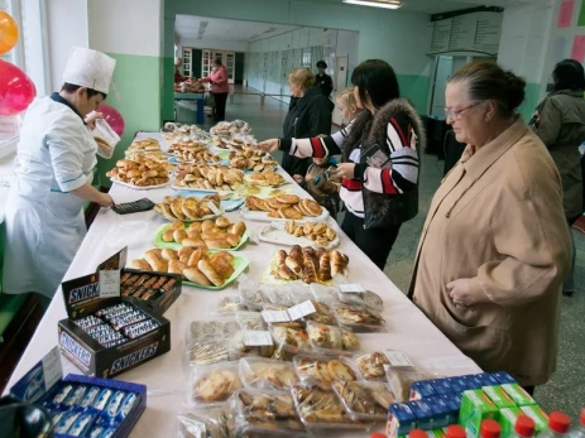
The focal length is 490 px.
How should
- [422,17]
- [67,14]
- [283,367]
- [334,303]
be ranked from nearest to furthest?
[283,367] → [334,303] → [67,14] → [422,17]

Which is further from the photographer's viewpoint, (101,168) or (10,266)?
(101,168)

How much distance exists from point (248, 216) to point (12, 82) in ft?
5.28

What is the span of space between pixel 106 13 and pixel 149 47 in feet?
1.57

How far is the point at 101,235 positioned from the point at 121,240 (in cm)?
12

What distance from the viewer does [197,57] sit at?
2645 cm

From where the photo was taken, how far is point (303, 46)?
14.8 metres

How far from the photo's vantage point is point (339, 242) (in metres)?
2.03

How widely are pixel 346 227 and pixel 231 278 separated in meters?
1.04

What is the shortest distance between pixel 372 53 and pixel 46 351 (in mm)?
9847

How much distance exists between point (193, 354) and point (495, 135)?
1.01m

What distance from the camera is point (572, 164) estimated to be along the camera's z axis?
344cm

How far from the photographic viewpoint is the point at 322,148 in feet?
9.57

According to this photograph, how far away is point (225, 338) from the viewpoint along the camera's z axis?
120cm

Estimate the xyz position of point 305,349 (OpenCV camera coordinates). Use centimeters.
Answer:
(3, 32, 118)

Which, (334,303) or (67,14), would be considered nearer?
(334,303)

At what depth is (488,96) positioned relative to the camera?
129cm

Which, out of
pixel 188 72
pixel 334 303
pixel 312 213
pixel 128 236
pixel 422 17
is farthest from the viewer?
pixel 188 72

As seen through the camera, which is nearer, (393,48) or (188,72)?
(393,48)

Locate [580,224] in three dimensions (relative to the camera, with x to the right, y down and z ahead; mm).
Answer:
(3137, 55, 5220)

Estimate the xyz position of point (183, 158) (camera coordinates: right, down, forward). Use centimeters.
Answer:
(-79, -44, 358)

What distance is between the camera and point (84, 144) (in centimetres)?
223

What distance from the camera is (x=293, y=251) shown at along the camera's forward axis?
1780mm
